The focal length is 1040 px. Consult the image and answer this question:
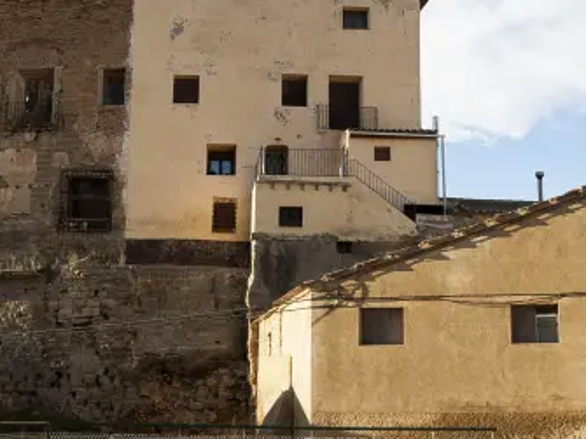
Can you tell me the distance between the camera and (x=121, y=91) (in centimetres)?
3507

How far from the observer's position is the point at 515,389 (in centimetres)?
1897

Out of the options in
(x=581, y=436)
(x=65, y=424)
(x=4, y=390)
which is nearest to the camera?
(x=65, y=424)

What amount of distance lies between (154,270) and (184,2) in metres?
9.61

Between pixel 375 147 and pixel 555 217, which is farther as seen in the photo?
pixel 375 147

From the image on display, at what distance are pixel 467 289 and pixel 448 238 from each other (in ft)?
3.40

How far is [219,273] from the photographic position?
30833 mm

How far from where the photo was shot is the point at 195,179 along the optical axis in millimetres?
33903

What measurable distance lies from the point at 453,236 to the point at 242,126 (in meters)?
15.3

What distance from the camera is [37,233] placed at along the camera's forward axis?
3425 cm

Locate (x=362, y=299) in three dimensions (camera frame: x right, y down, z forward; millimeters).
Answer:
(1303, 1506, 19604)

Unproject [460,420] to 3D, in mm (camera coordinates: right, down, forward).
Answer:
(3014, 3618, 18908)

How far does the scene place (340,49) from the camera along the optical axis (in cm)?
3426

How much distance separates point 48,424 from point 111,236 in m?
20.3

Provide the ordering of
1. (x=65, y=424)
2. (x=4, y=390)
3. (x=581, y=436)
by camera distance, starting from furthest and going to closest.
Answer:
(x=4, y=390) > (x=581, y=436) > (x=65, y=424)

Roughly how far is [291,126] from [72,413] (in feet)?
37.6

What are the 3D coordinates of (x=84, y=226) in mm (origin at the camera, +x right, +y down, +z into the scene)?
(-6914, 224, 34252)

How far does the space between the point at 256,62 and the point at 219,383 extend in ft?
36.2

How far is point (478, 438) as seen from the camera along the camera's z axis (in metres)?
15.6

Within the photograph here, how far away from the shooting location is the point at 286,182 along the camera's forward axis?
1188 inches

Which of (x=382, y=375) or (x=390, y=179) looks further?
(x=390, y=179)

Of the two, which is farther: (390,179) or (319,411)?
(390,179)

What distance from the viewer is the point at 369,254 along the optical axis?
96.0 feet
